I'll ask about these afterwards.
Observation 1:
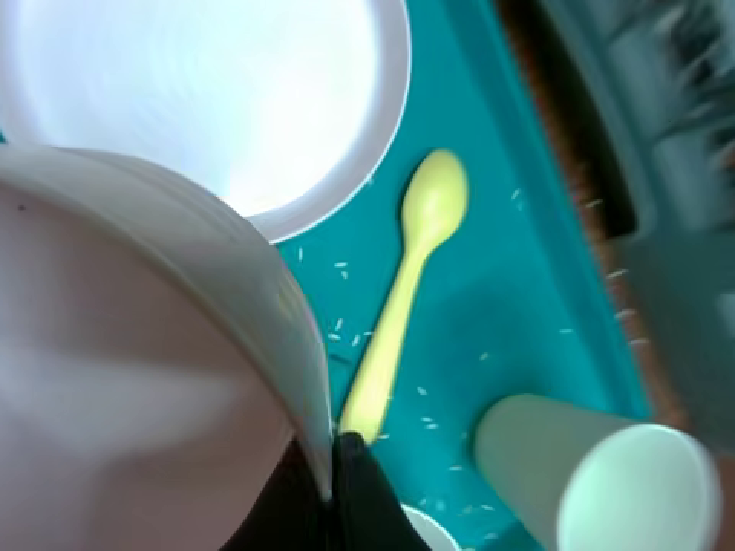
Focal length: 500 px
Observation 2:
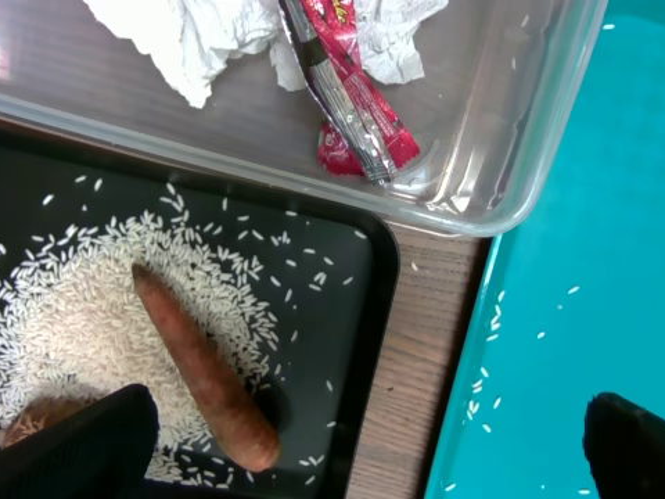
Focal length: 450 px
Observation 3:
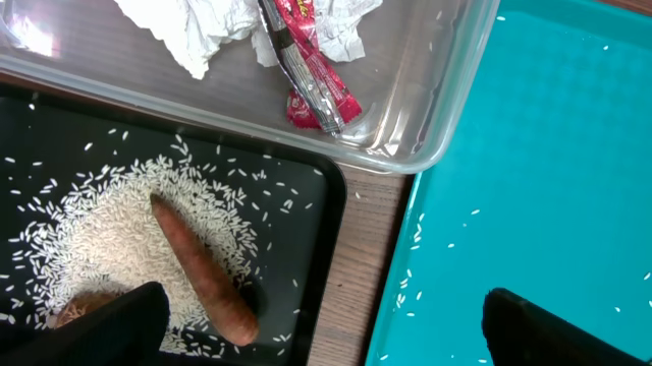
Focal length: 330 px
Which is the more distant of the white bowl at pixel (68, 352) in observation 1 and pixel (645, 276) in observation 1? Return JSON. {"estimate": "pixel (645, 276) in observation 1"}
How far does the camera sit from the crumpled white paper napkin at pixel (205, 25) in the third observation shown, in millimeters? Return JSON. {"estimate_mm": 192}
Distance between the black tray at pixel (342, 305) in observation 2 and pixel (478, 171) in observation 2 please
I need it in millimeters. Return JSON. {"estimate_mm": 107}
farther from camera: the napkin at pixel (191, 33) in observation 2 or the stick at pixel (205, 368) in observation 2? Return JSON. {"estimate": "stick"}
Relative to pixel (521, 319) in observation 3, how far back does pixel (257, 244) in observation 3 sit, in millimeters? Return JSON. {"estimate_mm": 175}
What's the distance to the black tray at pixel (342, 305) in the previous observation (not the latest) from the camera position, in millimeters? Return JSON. {"estimate_mm": 255}
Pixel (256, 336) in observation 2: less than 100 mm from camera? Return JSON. {"estimate": false}
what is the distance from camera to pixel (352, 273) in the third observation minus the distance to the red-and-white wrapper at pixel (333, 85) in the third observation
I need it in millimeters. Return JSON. {"estimate_mm": 48}
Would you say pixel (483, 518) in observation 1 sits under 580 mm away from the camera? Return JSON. {"estimate": true}
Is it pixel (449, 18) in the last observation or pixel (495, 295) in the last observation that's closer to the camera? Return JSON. {"estimate": "pixel (495, 295) in the last observation"}
